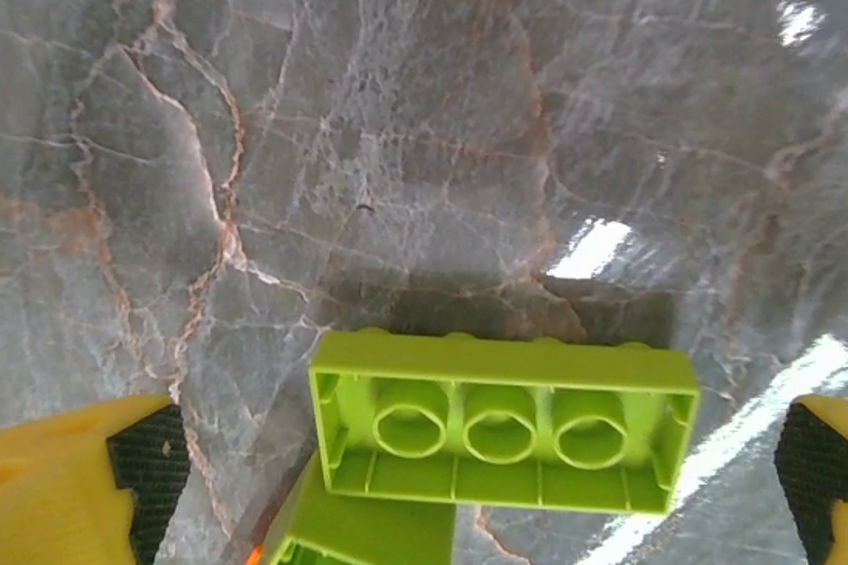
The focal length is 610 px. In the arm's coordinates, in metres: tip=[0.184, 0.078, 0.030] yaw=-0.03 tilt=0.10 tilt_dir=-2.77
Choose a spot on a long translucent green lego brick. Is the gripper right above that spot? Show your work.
Long translucent green lego brick: pixel (503, 421)
Going straight down, the gripper lands at: (485, 381)
Gap right in the image ≈ 0.003 m
Gap up in the image ≈ -0.014 m
Image right, in the arm's axes = (cos(yaw), sin(yaw)) = (cos(-0.03), sin(-0.03)) = (1.000, -0.030)
Image up, in the arm's axes = (-sin(yaw), cos(yaw)) = (0.030, 1.000)
Move = gap right × image right + gap up × image up = 0.003 × (1.000, -0.030) + (-0.014) × (0.030, 1.000) = (0.003, -0.014) m
Target = tip + move = (0.184, 0.078) + (0.003, -0.014) = (0.187, 0.064) m
Distance to move = √(0.003² + (-0.014)²) = 0.014 m
Lined up (within 0.02 m)? 0.014 < 0.02, so yes
